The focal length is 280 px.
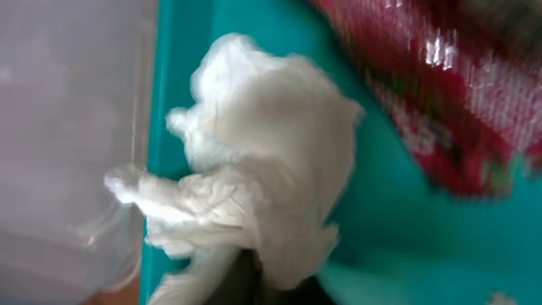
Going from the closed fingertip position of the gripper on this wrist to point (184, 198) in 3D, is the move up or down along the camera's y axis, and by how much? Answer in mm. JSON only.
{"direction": "up", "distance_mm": 19}

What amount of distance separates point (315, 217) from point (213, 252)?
0.032m

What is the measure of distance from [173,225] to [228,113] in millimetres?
41

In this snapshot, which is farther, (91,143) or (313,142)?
(91,143)

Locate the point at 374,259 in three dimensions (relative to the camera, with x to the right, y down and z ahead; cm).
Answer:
(3.8, 3.9, 10.1)

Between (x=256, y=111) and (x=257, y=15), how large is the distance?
0.147 ft

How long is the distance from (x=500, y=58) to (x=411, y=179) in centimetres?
4.8

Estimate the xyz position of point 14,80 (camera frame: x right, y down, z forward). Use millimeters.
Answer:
(-132, -37, 140)

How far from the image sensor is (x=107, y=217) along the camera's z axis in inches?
5.16

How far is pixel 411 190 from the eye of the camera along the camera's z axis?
0.317 feet

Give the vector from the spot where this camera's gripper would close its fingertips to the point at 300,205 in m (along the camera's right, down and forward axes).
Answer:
(0.009, -0.018, -0.013)

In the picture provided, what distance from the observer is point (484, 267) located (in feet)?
0.305

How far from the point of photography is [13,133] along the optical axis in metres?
0.143

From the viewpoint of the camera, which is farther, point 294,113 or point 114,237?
point 114,237

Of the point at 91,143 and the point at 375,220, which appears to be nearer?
the point at 375,220

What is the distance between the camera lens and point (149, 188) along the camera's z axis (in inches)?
3.73

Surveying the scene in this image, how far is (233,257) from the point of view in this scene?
0.251 feet

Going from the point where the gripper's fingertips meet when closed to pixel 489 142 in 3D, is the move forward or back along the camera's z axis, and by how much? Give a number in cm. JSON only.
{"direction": "back", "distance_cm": 2.8}

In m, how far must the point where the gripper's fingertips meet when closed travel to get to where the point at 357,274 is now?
0.036

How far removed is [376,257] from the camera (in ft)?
0.332

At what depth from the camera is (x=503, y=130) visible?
0.063 metres

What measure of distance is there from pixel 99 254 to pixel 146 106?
7.8 centimetres

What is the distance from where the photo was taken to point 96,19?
0.124 metres

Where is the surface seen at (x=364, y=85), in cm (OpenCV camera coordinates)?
(3.3, -2.4, 9.7)

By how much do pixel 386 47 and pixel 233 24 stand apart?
0.064 m
